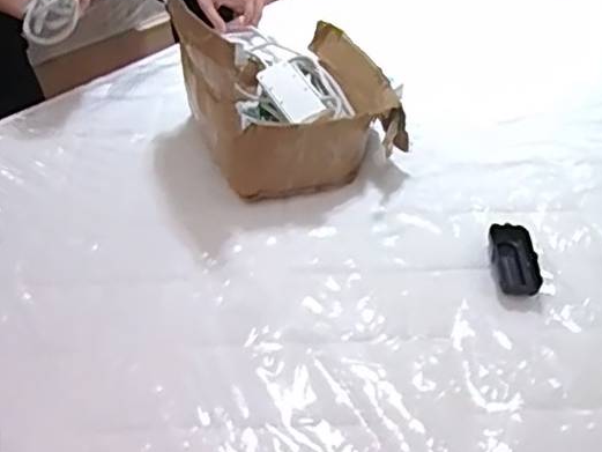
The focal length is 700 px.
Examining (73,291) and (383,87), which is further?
(383,87)

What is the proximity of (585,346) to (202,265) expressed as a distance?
466mm

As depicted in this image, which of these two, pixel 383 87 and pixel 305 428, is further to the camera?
pixel 383 87

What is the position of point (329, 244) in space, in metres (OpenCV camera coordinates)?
(0.038, 0.024, 0.911)

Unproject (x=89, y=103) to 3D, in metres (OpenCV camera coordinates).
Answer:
(-0.347, -0.201, 1.155)

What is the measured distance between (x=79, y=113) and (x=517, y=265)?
715mm

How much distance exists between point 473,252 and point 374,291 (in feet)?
0.489

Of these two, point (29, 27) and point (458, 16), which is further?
point (458, 16)

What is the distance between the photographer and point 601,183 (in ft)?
3.325

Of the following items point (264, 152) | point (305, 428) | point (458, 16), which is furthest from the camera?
point (458, 16)

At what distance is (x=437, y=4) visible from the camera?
1.580m

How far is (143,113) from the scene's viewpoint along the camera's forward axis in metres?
1.132

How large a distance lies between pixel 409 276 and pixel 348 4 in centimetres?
82.1

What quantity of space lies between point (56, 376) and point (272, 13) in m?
0.872

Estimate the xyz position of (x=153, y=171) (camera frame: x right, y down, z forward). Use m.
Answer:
(-0.215, -0.079, 1.020)

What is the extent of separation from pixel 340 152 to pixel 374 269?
0.180 m

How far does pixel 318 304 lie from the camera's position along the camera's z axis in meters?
0.832

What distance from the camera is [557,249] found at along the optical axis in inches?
35.68

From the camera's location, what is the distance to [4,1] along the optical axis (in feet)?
4.312

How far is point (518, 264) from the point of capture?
86.6cm

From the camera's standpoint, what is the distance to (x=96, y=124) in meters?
1.101

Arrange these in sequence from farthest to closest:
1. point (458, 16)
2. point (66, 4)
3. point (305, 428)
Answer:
point (458, 16) > point (66, 4) > point (305, 428)

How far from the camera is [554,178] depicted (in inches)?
40.06
